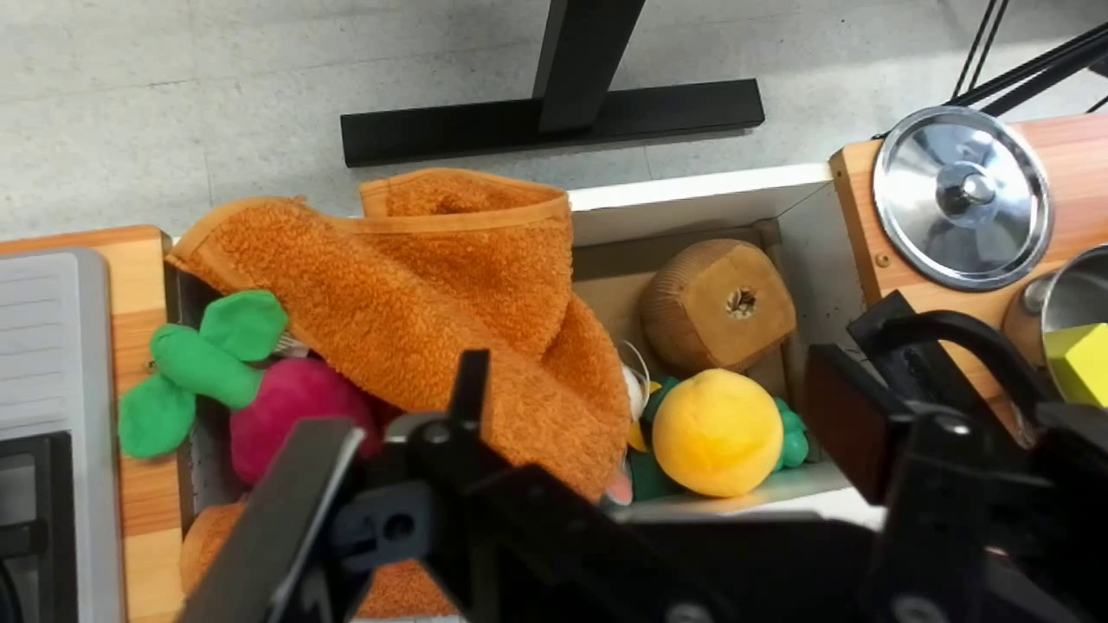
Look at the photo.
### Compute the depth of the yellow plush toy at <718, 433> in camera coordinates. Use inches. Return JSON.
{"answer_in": 12.1}

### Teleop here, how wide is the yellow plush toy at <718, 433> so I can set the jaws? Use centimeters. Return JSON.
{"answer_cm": 6.5}

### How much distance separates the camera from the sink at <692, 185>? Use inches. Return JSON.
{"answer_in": 12.9}

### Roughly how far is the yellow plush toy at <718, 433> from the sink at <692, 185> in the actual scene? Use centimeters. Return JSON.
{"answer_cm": 12.6}

